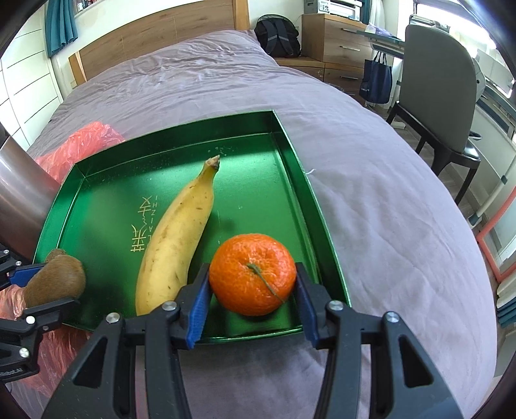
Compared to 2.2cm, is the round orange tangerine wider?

Yes.

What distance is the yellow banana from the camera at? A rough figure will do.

12cm.

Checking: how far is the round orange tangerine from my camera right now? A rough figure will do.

9cm.

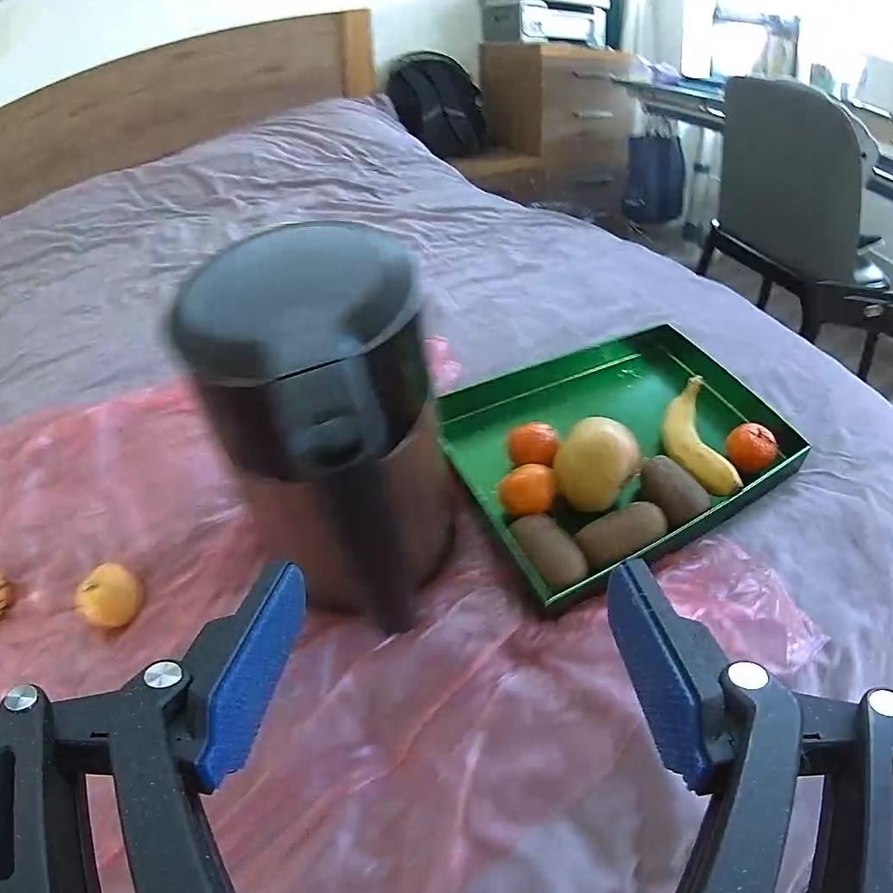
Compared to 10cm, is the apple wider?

No.

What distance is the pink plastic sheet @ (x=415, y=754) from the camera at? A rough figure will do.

27cm.

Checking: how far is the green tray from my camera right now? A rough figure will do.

55cm.

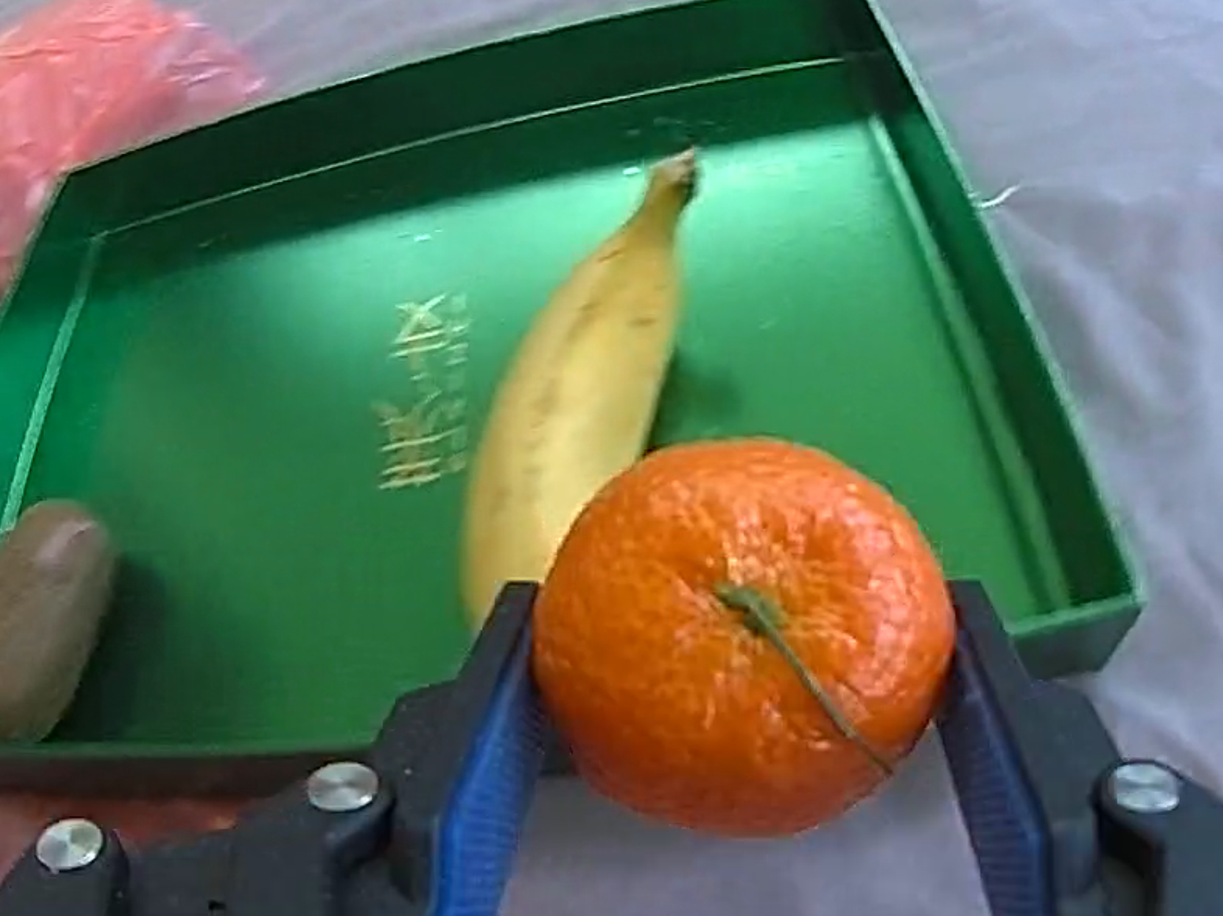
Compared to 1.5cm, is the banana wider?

Yes.

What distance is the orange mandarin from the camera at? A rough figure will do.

9cm.

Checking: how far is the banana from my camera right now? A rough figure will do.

20cm.

